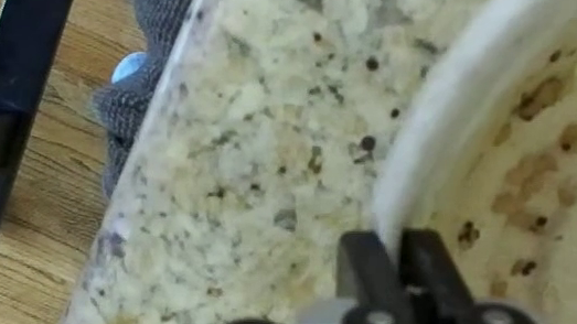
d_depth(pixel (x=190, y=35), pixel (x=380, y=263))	86 mm
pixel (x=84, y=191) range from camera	1185 mm
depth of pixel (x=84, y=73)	1169 mm
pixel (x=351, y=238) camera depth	163 mm
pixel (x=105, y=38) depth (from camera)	1168 mm
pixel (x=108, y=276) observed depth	238 mm
